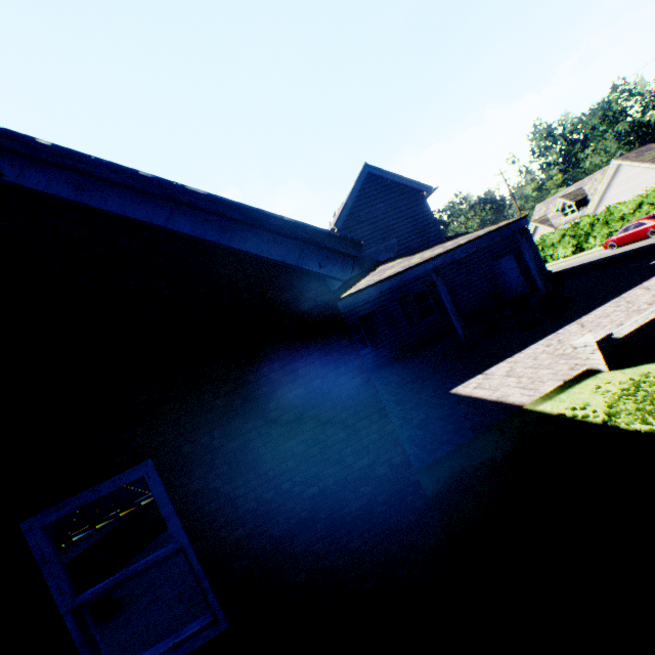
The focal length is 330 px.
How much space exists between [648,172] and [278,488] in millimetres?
50146

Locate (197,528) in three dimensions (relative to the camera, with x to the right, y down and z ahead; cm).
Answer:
(-113, 174, 284)

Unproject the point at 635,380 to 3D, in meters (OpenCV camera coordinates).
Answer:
(5.16, 0.88, 5.49)

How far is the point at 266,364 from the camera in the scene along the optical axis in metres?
3.07

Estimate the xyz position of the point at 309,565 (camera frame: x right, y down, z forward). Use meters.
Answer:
(-0.16, 2.17, 2.99)

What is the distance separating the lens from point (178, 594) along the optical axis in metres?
5.38

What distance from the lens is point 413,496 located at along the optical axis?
3.23m

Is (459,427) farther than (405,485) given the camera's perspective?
Yes

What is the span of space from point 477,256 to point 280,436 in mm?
17268

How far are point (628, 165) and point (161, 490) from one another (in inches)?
2029

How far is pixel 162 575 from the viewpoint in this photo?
6.20 meters

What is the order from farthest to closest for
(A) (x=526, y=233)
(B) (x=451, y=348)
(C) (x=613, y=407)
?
(A) (x=526, y=233) > (B) (x=451, y=348) > (C) (x=613, y=407)

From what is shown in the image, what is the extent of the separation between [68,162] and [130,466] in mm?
2404

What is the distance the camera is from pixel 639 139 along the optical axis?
69.2 meters

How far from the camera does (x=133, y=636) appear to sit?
4.87m

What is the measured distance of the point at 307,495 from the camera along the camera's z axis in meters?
3.04

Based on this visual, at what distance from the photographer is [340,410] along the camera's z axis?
316cm

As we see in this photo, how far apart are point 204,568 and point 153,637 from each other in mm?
3280

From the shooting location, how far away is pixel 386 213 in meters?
16.6

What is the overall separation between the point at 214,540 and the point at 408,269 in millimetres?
9713

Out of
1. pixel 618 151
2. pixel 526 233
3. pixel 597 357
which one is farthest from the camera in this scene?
pixel 618 151

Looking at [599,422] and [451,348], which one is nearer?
[599,422]

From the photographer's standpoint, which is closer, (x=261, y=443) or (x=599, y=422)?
(x=261, y=443)
